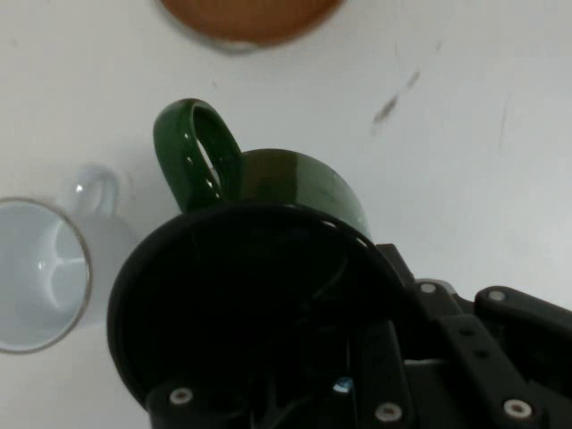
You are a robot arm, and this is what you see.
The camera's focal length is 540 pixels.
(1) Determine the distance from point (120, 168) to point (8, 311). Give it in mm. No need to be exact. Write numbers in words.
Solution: one hundred twelve millimetres
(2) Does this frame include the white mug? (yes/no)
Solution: yes
